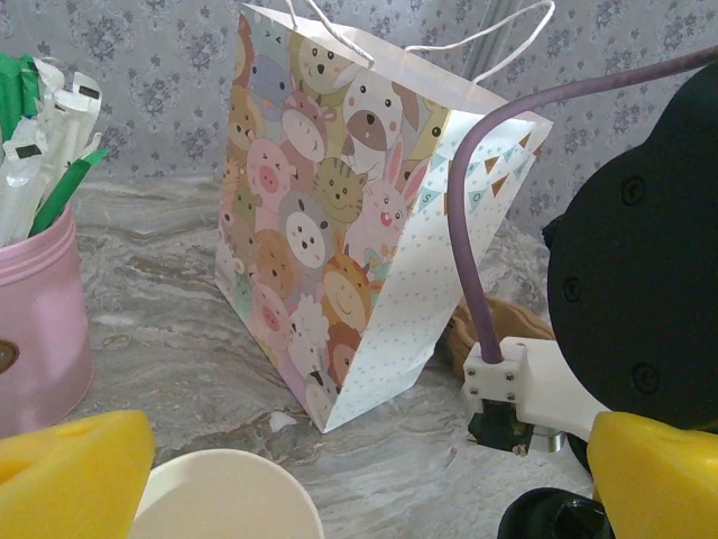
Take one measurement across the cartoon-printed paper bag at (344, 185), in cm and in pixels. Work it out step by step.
Physical size ≈ 31.5 cm
Edge pixels: (298, 398), (377, 39)
Size in the image = √((377 − 298)² + (398 − 39)²) = 368 px
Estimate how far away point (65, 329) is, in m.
0.282
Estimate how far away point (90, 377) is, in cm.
33.7
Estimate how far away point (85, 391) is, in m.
0.330
